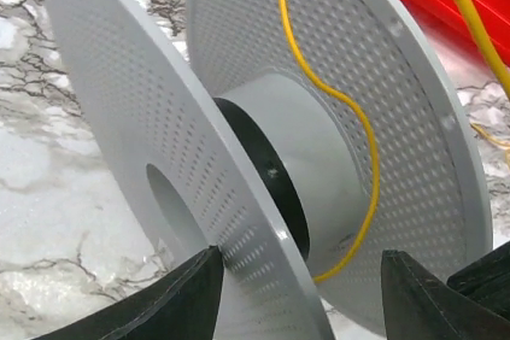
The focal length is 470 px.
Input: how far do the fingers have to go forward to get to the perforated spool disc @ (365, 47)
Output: 5.0 cm
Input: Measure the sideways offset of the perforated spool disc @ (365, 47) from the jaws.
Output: Right: 1.9 cm
